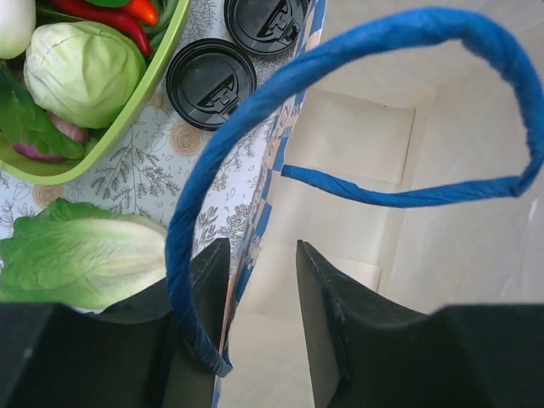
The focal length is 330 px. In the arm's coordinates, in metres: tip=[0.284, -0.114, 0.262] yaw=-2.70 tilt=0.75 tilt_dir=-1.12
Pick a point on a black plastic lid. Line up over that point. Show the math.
Black plastic lid: at (210, 76)
Going straight down, the gripper lands at: (267, 196)
Offset right in the picture: about -0.061 m
Offset up in the picture: about 0.129 m
Picture right, in the arm's axes = (cos(yaw), sin(yaw)) = (cos(-2.70), sin(-2.70)) = (-0.904, -0.427)
Picture up, in the arm's axes = (-sin(yaw), cos(yaw)) = (0.427, -0.904)
Move = offset right * picture right + offset up * picture up = -0.061 * (-0.904, -0.427) + 0.129 * (0.427, -0.904) = (0.110, -0.091) m
Target = tip + move = (0.284, -0.114) + (0.110, -0.091) = (0.394, -0.205) m
Distance to move = sqrt(0.110^2 + (-0.091)^2) = 0.143 m
Lined up already (within 0.02 m)? 0.143 >= 0.02, so no
